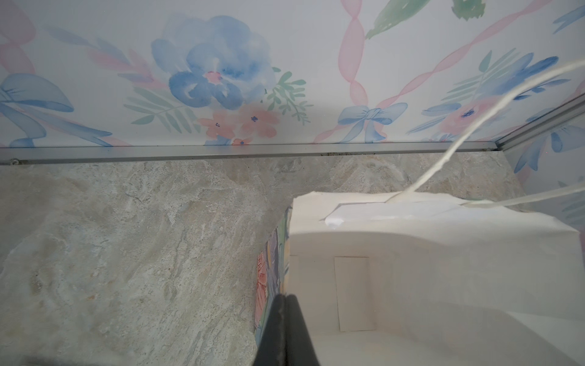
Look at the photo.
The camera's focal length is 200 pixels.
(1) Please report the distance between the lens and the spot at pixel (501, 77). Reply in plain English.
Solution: The z-distance from the camera to the spot at pixel (501, 77) is 0.383 m.
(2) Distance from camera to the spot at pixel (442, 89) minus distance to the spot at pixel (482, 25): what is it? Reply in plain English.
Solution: The depth gap between the spot at pixel (482, 25) and the farther spot at pixel (442, 89) is 0.101 m.
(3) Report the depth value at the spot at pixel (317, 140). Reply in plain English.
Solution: From the lens, the spot at pixel (317, 140) is about 0.467 m away.
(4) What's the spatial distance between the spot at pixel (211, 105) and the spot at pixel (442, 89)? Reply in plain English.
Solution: The real-world distance between the spot at pixel (211, 105) and the spot at pixel (442, 89) is approximately 0.424 m.
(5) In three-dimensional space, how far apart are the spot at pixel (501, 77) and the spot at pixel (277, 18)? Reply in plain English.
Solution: Between the spot at pixel (501, 77) and the spot at pixel (277, 18), the distance is 0.437 m.
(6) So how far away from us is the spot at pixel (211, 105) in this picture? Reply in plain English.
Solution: Along the camera's viewing axis, the spot at pixel (211, 105) is 0.331 m out.
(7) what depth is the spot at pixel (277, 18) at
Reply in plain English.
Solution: Along the camera's viewing axis, the spot at pixel (277, 18) is 0.238 m out.
